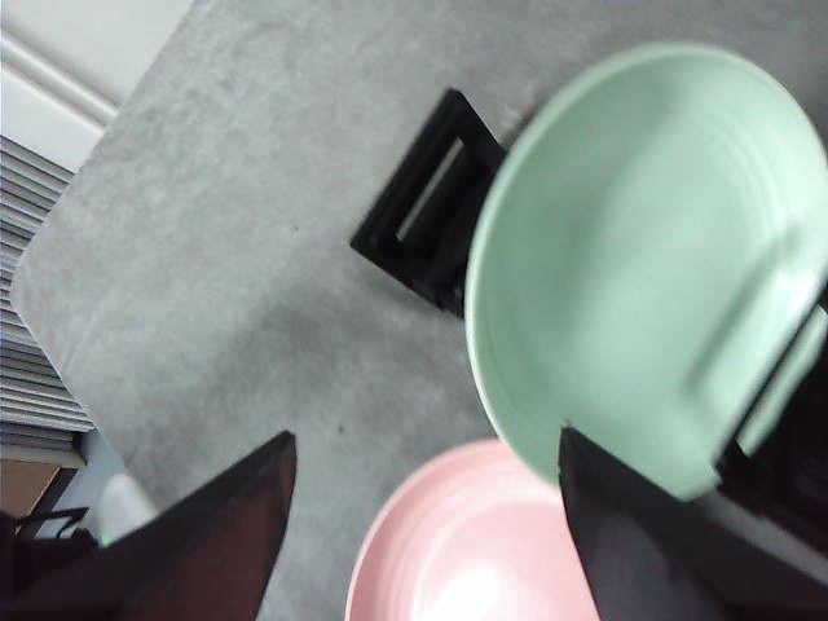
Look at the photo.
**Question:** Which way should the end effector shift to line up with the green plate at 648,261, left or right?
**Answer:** right

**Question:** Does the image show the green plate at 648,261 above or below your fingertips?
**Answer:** above

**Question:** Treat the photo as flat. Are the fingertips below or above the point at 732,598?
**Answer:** above

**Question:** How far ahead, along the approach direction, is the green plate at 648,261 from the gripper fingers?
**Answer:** 0.16 m

